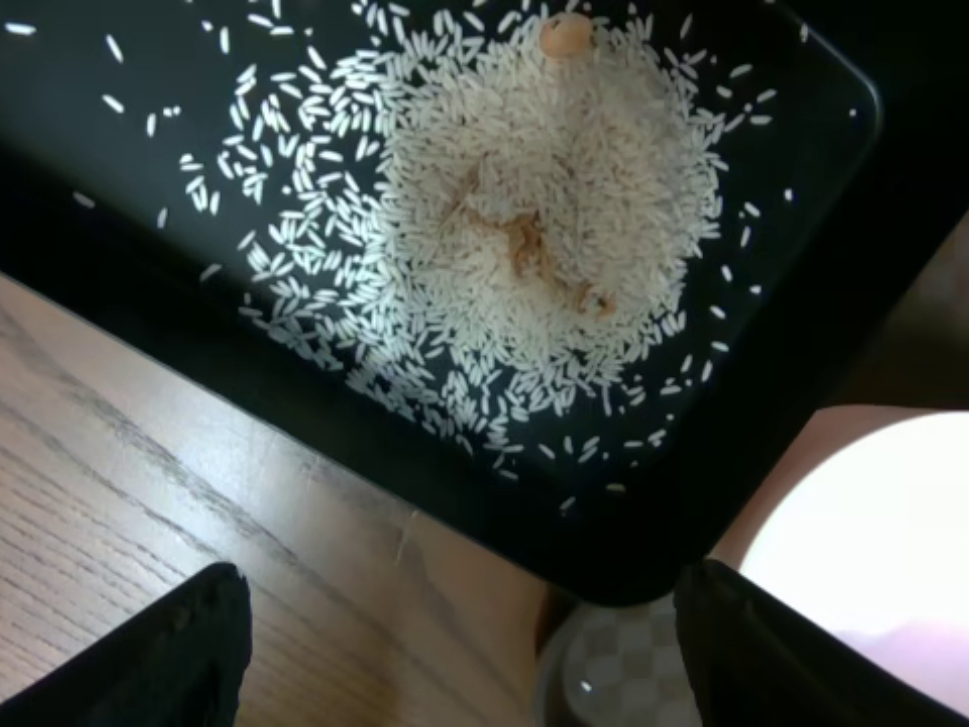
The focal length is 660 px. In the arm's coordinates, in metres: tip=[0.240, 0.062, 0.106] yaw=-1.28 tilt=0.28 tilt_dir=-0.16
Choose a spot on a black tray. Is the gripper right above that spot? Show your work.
Black tray: at (887, 168)
Spot straight below the gripper: (412, 396)
Gap right in the picture: about 0.146 m
Gap up in the picture: about 0.071 m
Picture right, in the arm's axes = (cos(yaw), sin(yaw)) = (cos(-1.28), sin(-1.28)) = (0.287, -0.958)
Picture up, in the arm's axes = (-sin(yaw), cos(yaw)) = (0.958, 0.287)
Move = gap right * picture right + gap up * picture up = 0.146 * (0.287, -0.958) + 0.071 * (0.958, 0.287) = (0.110, -0.119) m
Target = tip + move = (0.240, 0.062) + (0.110, -0.119) = (0.350, -0.057) m
Distance to move = sqrt(0.110^2 + (-0.119)^2) = 0.162 m
Lined up (within 0.02 m)? 0.162 >= 0.02, so no
